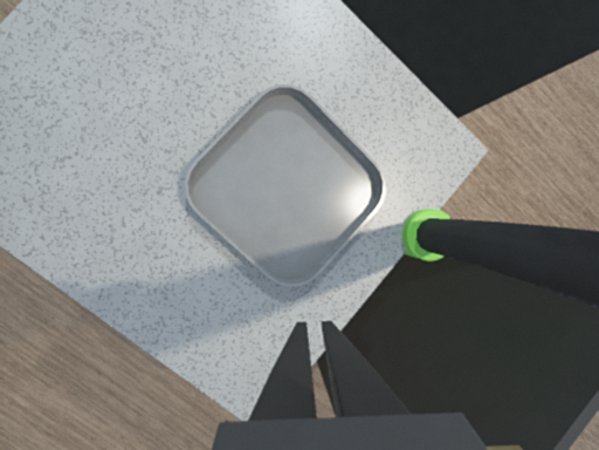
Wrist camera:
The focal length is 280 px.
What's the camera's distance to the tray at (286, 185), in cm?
46.3 centimeters
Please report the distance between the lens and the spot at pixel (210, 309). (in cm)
46.0 centimeters
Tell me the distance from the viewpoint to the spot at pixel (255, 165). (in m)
0.455 meters
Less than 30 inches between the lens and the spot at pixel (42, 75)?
Yes
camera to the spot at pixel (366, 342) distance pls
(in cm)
89.3 centimeters
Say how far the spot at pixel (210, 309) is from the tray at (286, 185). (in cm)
24.0 centimeters
